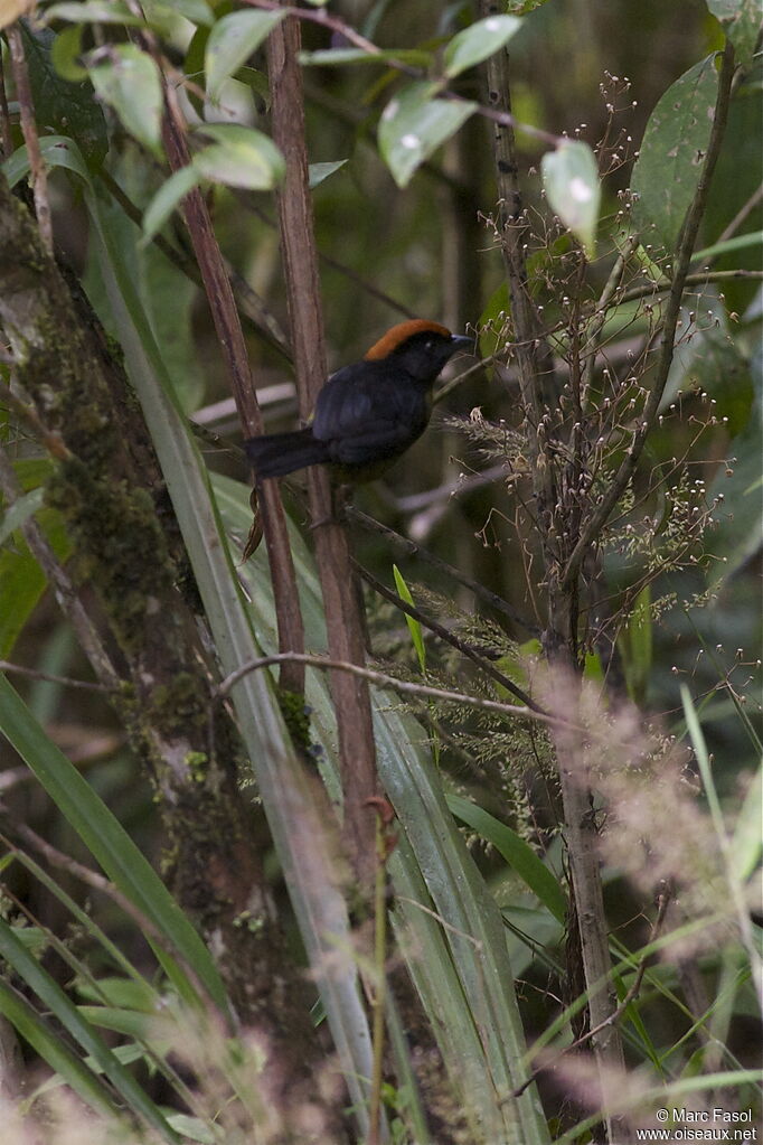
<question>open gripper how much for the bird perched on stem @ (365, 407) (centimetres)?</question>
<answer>7.5 cm</answer>
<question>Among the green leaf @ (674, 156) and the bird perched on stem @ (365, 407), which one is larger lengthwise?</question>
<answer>the bird perched on stem</answer>
